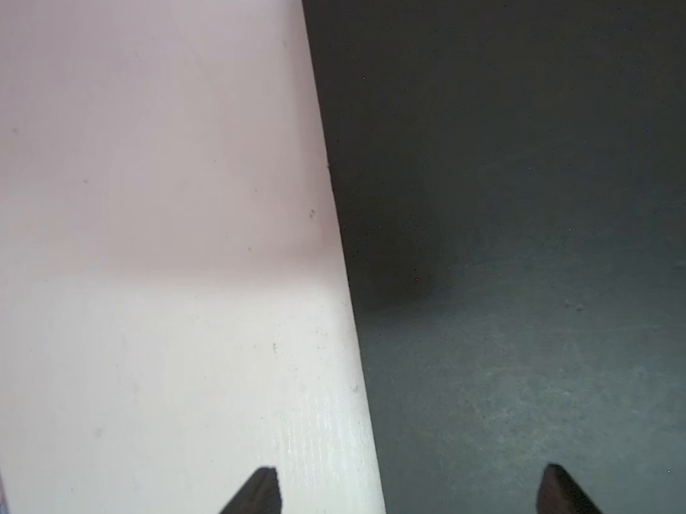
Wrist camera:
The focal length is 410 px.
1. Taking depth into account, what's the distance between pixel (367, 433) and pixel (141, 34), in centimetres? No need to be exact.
I get 17 centimetres.
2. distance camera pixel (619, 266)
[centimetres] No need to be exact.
Close to 14 centimetres.
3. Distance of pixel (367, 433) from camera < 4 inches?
no
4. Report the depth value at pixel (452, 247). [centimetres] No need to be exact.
I'd estimate 16 centimetres.
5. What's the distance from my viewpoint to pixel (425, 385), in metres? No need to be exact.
Its depth is about 0.17 metres.
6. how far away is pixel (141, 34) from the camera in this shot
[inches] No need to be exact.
Around 7 inches.
